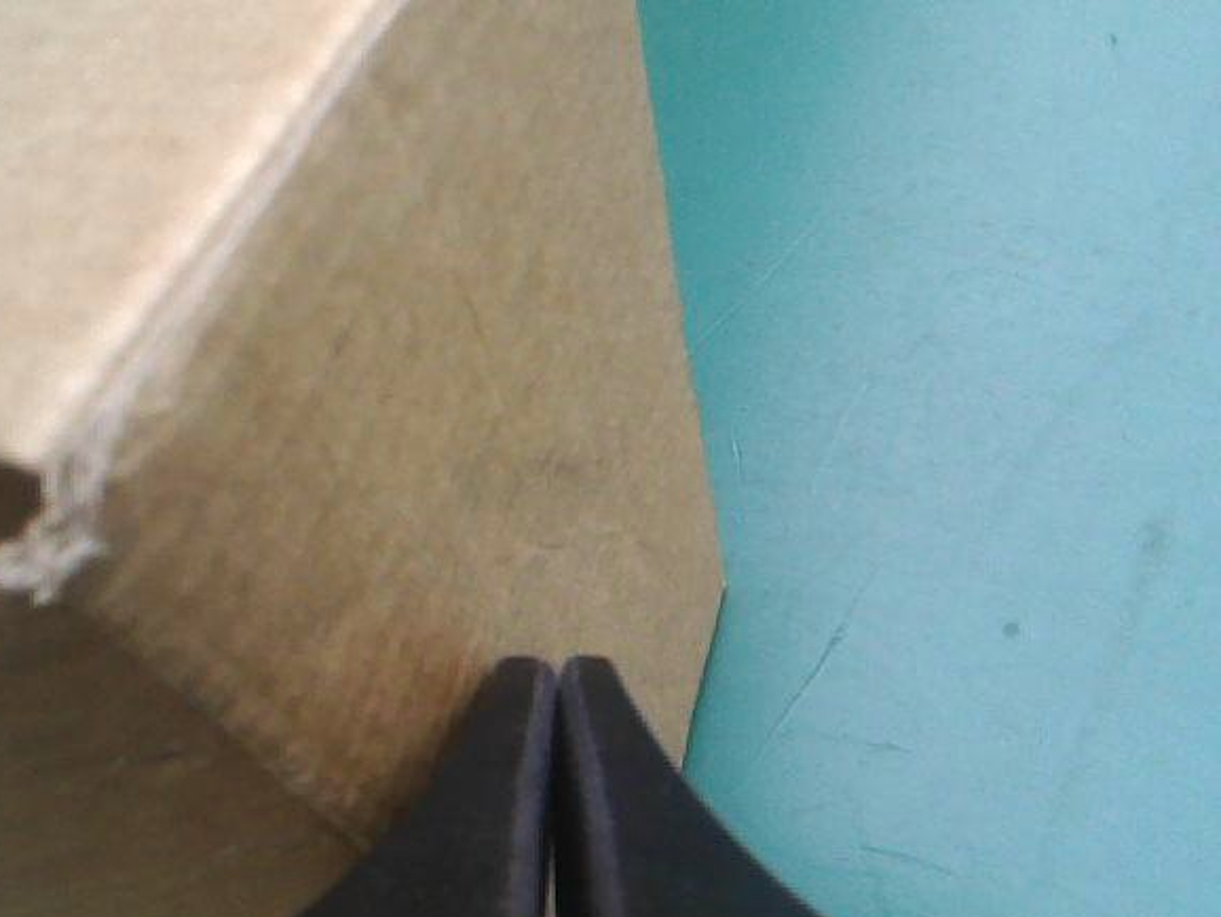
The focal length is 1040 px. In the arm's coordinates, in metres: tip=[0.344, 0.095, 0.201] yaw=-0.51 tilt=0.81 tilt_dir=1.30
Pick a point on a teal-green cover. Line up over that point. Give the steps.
Teal-green cover: pixel (926, 317)
Spot straight below the gripper: (679, 828)
Offset right in the picture ≈ 0.069 m
Offset up in the picture ≈ 0.123 m
Picture right, in the arm's axes = (cos(yaw), sin(yaw)) = (cos(-0.51), sin(-0.51)) = (0.873, -0.488)
Picture up, in the arm's axes = (-sin(yaw), cos(yaw)) = (0.488, 0.873)
Move = offset right · picture right + offset up · picture up = 0.069 · (0.873, -0.488) + 0.123 · (0.488, 0.873) = (0.120, 0.074) m
New position = tip + move = (0.344, 0.095) + (0.120, 0.074) = (0.464, 0.169) m
Length of the move = √(0.120² + 0.074²) = 0.141 m
Lined up before moving (within 0.02 m)? 0.141 ≥ 0.02, so no
